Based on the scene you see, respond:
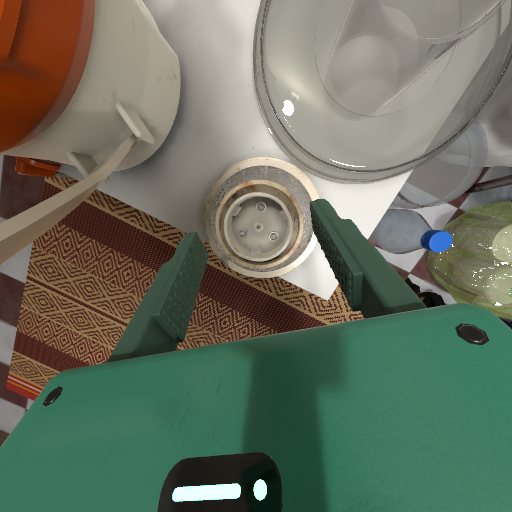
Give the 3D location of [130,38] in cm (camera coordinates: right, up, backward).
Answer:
(-7.6, 13.2, -12.4)

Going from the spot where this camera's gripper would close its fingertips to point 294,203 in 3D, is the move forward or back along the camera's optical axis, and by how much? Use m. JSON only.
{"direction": "forward", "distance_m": 0.027}

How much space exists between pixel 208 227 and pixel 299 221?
0.102 m

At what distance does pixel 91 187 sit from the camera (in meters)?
0.083

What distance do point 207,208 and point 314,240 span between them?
0.119 metres

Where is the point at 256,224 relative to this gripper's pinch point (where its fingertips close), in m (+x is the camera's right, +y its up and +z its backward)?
(0.001, 0.007, -0.031)

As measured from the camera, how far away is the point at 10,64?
0.076 m

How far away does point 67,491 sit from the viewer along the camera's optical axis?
1.39 inches

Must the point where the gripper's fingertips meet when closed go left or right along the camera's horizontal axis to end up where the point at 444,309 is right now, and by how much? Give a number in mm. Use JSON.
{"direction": "right", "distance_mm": 40}

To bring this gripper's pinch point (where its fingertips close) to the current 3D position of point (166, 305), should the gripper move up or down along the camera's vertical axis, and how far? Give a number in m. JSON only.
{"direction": "down", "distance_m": 0.042}

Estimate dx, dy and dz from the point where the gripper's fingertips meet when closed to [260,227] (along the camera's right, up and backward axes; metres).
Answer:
(0.005, 0.004, -0.032)

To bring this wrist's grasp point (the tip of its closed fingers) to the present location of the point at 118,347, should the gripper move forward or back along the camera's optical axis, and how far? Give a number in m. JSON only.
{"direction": "back", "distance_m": 0.070}

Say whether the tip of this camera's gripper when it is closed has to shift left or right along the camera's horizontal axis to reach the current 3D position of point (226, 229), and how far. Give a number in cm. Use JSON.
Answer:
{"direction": "left", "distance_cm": 2.4}

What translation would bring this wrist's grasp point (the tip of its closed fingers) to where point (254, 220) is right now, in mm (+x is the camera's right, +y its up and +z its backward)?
(-1, 12, -41)

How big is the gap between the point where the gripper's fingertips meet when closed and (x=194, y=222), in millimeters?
113

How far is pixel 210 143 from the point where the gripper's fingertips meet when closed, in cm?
12.4

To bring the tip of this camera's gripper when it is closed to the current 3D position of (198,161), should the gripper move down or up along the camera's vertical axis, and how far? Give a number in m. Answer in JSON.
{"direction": "up", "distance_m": 0.079}

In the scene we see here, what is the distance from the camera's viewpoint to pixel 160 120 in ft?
0.585

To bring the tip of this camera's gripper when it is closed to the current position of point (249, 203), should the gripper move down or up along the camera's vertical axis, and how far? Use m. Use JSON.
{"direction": "up", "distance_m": 0.027}

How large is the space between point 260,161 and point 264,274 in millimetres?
119
